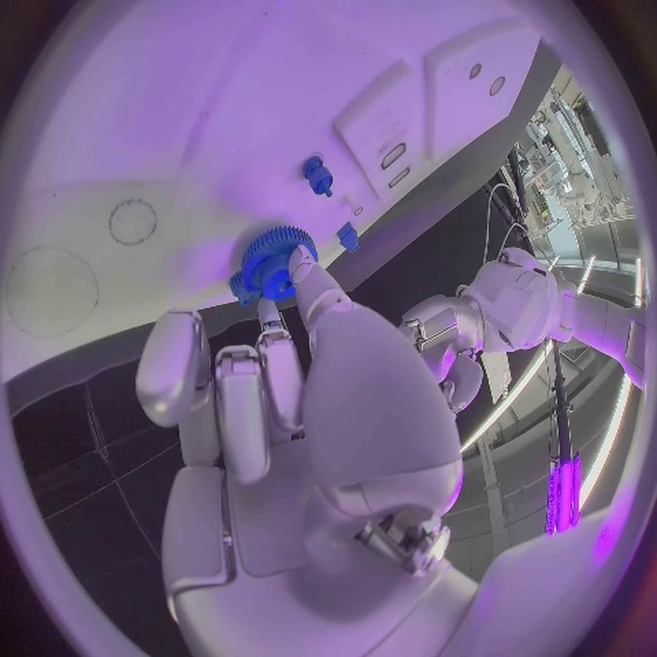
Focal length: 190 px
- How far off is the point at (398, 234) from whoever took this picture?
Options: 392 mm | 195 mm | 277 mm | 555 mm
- 392 mm
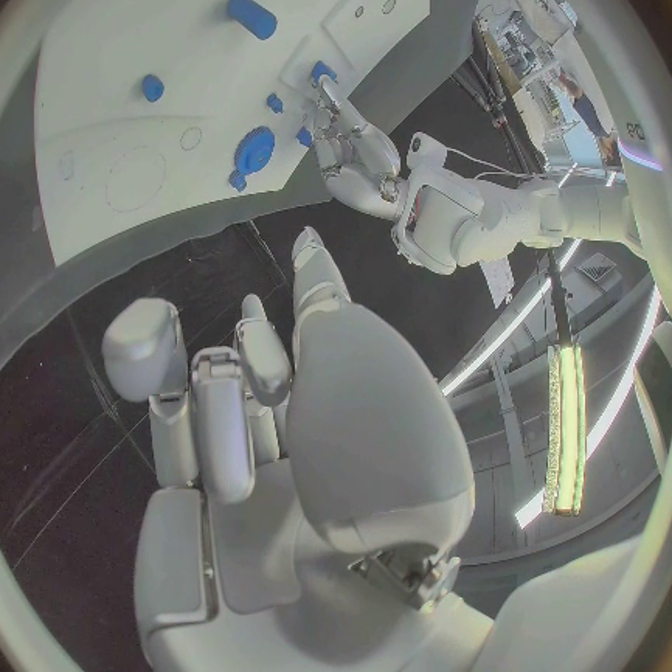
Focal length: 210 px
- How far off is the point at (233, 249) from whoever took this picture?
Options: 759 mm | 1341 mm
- 759 mm
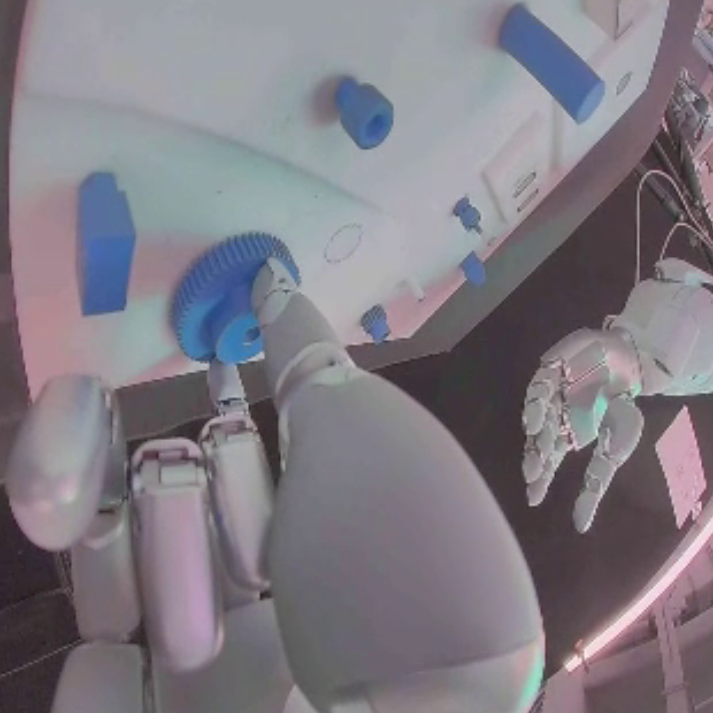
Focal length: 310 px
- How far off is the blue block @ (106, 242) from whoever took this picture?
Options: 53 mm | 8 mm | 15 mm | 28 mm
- 53 mm
